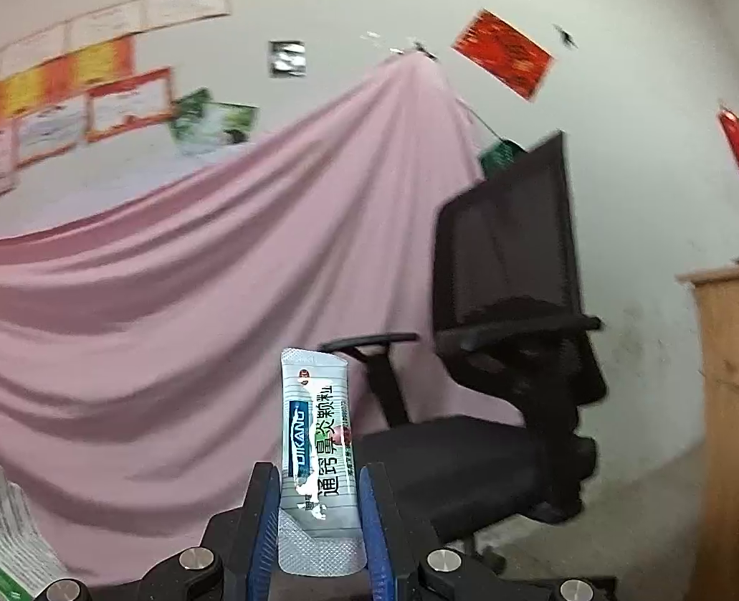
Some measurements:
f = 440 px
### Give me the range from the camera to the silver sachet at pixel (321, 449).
Depth: 12.4 centimeters.

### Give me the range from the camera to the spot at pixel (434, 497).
Depth: 50.4 centimeters.

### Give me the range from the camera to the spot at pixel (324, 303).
Depth: 109.9 centimeters.

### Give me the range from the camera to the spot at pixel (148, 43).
Depth: 112.5 centimeters.

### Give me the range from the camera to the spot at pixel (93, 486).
Depth: 85.4 centimeters.

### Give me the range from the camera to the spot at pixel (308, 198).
Depth: 112.4 centimeters.

